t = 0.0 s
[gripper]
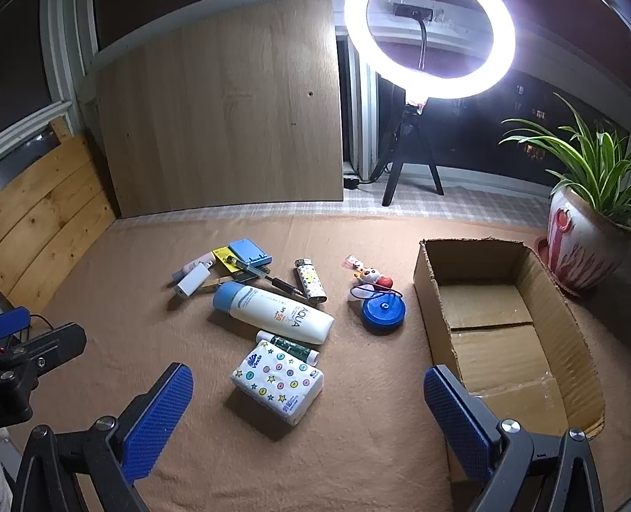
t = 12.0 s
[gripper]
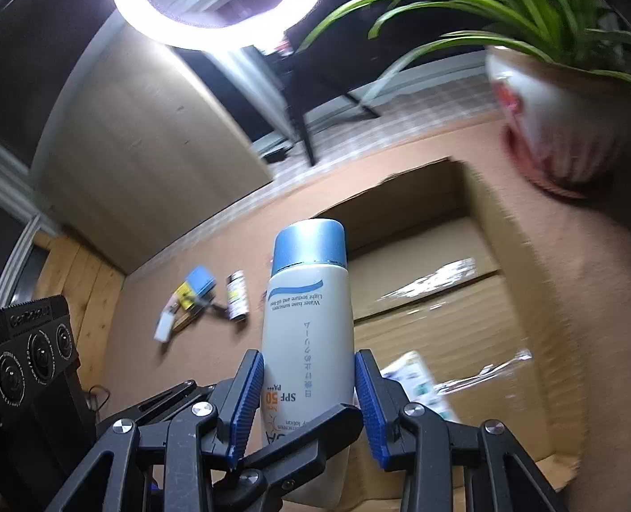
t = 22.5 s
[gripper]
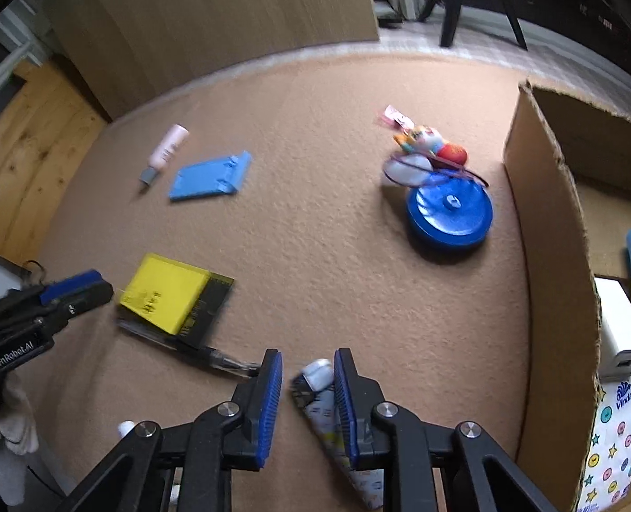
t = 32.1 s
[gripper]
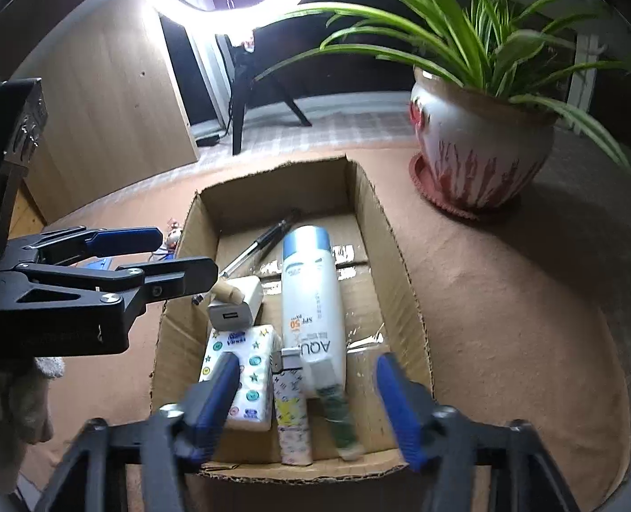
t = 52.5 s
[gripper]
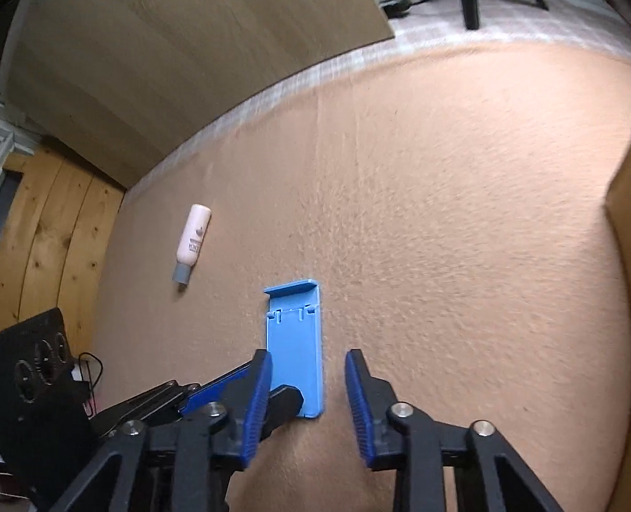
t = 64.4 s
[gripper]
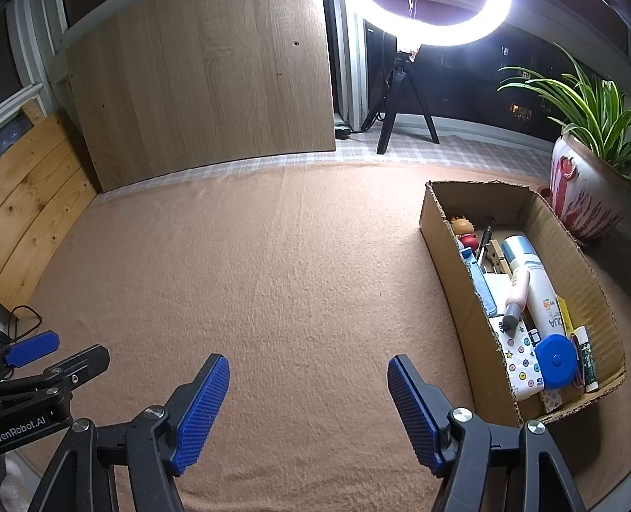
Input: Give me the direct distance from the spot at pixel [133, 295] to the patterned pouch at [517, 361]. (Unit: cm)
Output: 42
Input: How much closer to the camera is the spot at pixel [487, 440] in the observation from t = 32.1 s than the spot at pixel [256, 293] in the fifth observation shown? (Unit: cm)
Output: 13
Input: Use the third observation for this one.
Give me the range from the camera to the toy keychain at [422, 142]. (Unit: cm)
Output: 15
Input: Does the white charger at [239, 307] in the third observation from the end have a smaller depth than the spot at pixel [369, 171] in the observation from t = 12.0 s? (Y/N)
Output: Y.
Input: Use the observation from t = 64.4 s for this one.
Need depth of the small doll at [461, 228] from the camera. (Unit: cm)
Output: 29
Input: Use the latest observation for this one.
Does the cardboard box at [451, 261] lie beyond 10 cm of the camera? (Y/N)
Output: Y.
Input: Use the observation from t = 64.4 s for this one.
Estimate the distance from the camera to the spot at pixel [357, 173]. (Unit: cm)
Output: 41
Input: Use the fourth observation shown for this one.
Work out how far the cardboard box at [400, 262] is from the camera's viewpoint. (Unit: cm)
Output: 18
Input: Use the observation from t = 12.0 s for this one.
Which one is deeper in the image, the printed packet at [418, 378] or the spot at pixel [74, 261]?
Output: spot at pixel [74, 261]
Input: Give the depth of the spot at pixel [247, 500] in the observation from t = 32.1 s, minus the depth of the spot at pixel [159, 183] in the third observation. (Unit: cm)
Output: -11
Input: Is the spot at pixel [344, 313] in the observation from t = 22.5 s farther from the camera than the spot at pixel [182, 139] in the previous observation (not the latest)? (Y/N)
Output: N.
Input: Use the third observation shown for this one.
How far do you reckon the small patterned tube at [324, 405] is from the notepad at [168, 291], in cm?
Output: 13
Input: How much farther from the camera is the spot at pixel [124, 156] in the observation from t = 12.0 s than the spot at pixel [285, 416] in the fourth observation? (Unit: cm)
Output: 27
